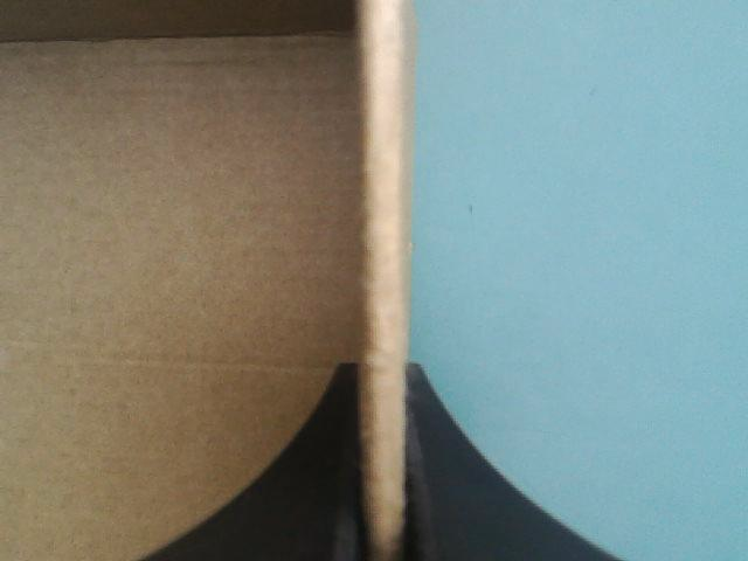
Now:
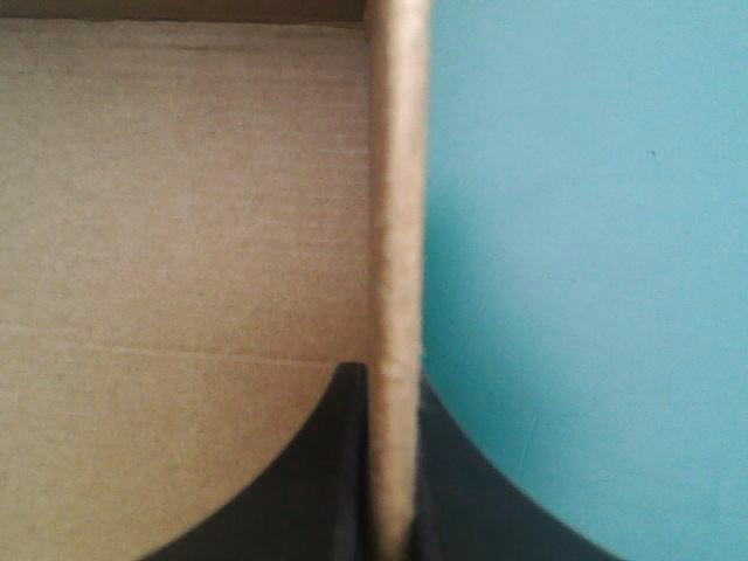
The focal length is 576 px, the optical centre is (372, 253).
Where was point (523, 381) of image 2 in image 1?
hidden
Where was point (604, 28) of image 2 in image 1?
[445, 96]
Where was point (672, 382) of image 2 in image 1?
[471, 406]
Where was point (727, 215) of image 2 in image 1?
[527, 267]
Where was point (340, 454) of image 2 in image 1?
on the gripper
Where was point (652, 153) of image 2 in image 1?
[474, 209]
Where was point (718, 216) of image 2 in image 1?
[519, 268]
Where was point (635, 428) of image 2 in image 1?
hidden
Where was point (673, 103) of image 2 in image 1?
[494, 168]
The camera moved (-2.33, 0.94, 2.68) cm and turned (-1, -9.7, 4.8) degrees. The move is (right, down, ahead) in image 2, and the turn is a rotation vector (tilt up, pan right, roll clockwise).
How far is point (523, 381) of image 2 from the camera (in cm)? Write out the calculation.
Match in image 1: hidden, so can't triangulate
Depth by eye ~ 24.6 cm
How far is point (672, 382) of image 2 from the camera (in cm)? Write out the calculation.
Match in image 1: (471, 406)
Lens distortion: small
Corrected for the turn = (471, 406) rotated by (1, 9.7, -4.8) degrees = (588, 389)
Shift in x = 588 - 672 = -84 px
Pixels from centre = 588 - 372 = 216 px
Depth = (focal length * move right - pixels from centre * move ahead) / shift = (576 * (-2.33) - 216 * 2.68) / (-84) = (-1342.08 - 578.88) / (-84) = -1920.96 / (-84) = 22.9 cm
